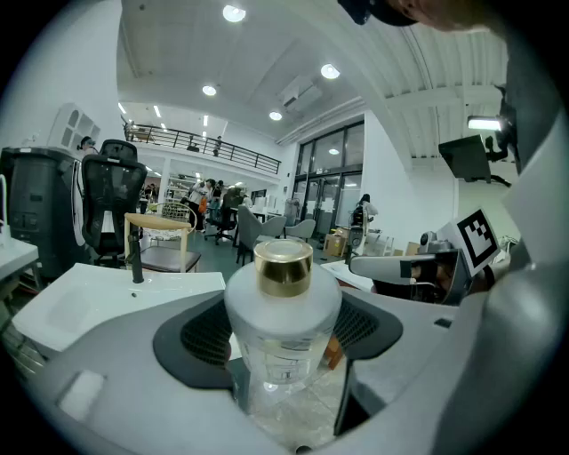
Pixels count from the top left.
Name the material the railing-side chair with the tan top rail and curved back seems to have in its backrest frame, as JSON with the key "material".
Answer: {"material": "wood"}
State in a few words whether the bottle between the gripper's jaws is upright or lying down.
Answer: It is upright.
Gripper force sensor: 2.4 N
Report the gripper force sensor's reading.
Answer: The gripper force sensor reads 2.4 N.
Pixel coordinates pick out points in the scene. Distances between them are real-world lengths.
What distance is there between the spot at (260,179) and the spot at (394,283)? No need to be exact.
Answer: 6.7 m
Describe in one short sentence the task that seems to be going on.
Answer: The gripper seems to be picking up or holding a bottle.
